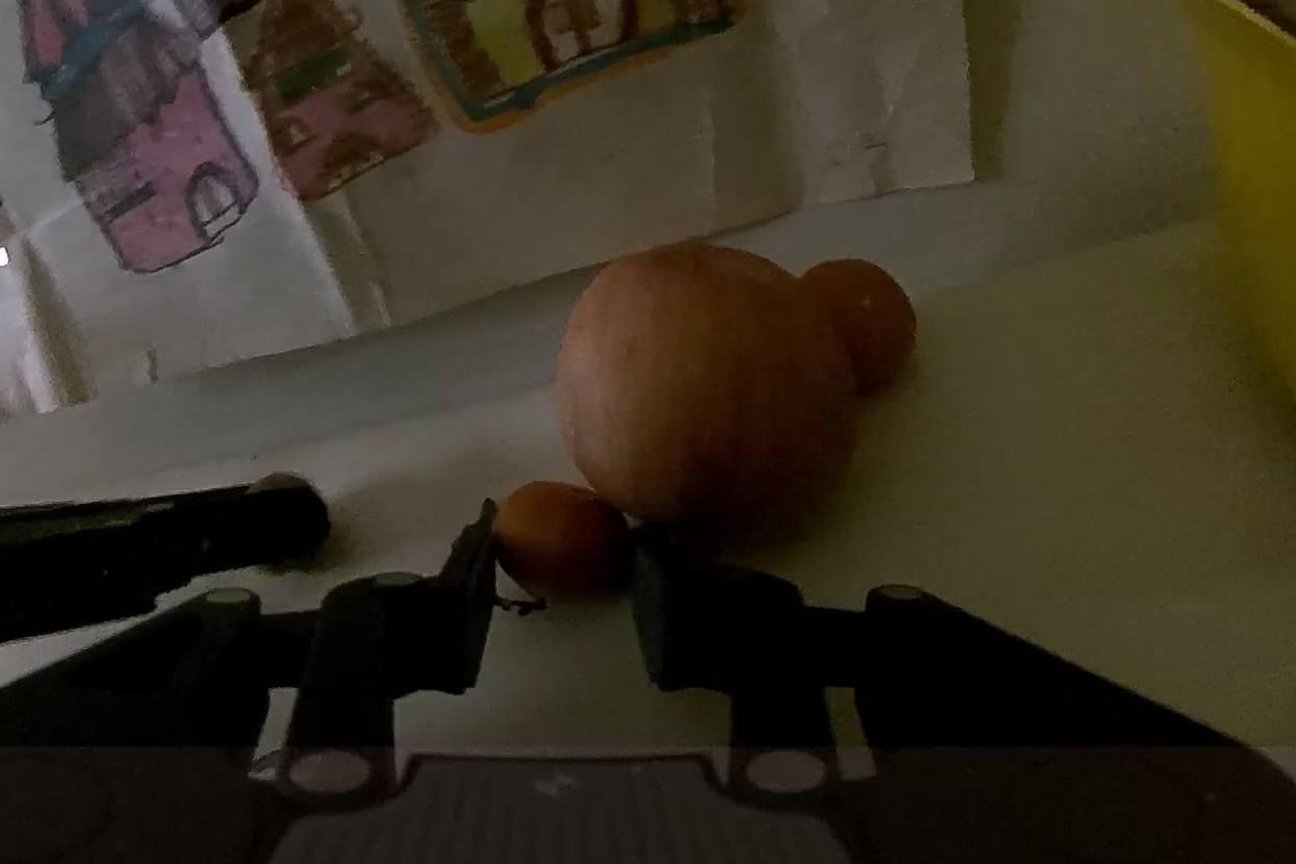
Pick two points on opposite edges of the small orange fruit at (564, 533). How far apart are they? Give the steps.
Actual size: about 2.2 cm
Edges: (563, 482), (566, 602)
Size in the image = sqrt((566 - 563)^2 + (602 - 482)^2) = 120 px
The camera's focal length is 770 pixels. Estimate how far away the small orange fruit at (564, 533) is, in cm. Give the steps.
Depth = focal length * actual size / size in the image = 770 * 2.2 / 120 = 14.1 cm
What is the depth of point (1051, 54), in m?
0.171
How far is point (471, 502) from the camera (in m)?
0.209
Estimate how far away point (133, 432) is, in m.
0.282
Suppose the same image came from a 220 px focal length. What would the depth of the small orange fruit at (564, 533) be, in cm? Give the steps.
Depth = focal length * actual size / size in the image = 220 * 2.2 / 120 = 4.0 cm
